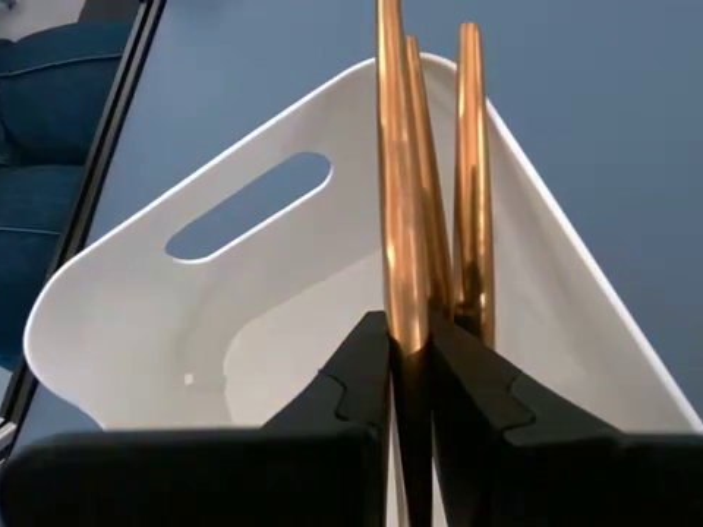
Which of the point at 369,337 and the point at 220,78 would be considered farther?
the point at 220,78

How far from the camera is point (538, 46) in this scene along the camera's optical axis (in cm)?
19.1

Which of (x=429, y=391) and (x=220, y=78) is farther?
(x=220, y=78)

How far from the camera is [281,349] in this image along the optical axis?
196mm

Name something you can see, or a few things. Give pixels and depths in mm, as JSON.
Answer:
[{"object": "orange-brown utensil", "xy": [391, 174], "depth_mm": 94}]

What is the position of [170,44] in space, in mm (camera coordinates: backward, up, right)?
(-303, 139, -115)

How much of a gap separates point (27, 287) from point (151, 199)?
26.0 centimetres

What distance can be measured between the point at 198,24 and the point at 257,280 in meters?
0.198

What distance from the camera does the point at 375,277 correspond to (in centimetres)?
18.7

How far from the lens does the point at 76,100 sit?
0.479 metres

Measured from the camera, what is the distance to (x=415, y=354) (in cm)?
8.7

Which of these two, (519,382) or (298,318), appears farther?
(298,318)

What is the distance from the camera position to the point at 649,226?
0.156 metres

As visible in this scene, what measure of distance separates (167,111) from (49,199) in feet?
0.823

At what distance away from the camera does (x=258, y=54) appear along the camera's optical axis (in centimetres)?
26.3

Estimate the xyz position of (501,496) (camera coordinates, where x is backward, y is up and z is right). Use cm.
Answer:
(-6.0, -3.0, 1.9)

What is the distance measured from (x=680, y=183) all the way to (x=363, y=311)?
0.387 ft

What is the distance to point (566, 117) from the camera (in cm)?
17.8
